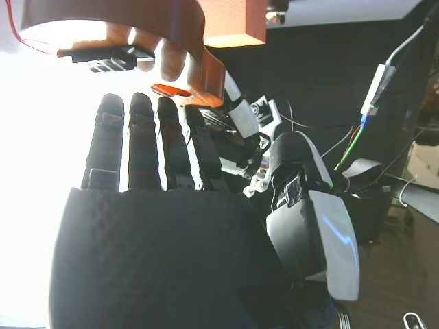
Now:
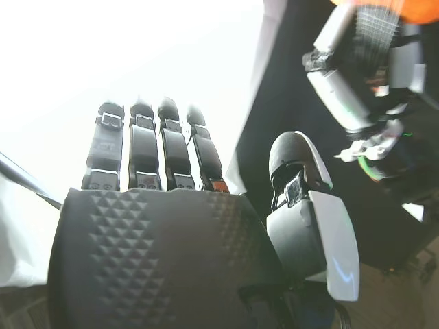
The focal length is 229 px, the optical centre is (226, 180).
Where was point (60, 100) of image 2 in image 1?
out of view
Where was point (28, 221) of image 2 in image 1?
out of view
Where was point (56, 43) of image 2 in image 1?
out of view
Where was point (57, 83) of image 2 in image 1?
out of view
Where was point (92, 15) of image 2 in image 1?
out of view
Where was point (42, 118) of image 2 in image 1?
out of view
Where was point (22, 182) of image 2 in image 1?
out of view
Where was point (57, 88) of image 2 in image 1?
out of view
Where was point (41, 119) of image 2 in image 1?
out of view
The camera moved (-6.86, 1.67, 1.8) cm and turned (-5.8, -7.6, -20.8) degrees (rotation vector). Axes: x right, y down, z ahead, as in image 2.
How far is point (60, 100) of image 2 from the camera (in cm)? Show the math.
Same point in image 1: out of view, so can't triangulate
Estimated depth ~ 37.9 cm
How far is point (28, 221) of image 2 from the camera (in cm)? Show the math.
Same point in image 1: out of view, so can't triangulate
Estimated depth ~ 44.4 cm
